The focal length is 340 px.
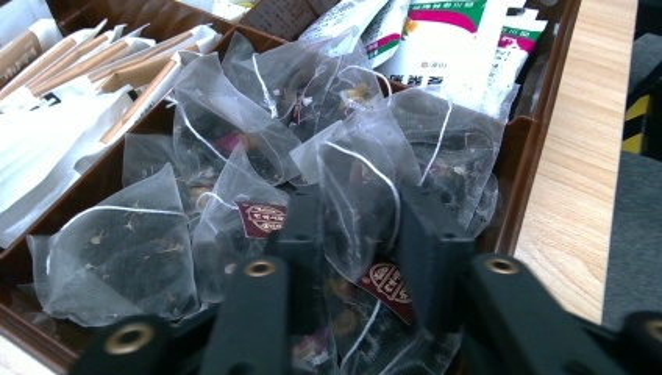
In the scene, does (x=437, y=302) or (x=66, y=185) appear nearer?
(x=437, y=302)

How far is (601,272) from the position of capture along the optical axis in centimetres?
14.9

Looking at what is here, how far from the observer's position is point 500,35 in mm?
160

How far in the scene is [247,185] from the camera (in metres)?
0.124

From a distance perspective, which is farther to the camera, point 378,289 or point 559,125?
point 559,125

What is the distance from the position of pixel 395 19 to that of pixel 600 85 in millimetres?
143

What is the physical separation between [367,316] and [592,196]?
0.140 m

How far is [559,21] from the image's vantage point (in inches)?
6.21

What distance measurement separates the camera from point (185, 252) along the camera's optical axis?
11.3 centimetres

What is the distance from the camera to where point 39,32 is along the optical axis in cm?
16.2

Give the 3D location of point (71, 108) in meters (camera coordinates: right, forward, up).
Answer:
(-0.094, 0.122, 0.029)

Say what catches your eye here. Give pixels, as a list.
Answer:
- mesh tea bag (367, 194)

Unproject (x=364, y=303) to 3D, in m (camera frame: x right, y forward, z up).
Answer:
(0.010, 0.099, -0.034)

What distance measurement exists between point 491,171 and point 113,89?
0.143 metres

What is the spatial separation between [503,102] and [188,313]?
14.2cm

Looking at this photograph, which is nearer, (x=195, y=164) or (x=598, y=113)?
(x=195, y=164)

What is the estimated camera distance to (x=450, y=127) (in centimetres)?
12.0

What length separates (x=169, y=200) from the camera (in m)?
0.117
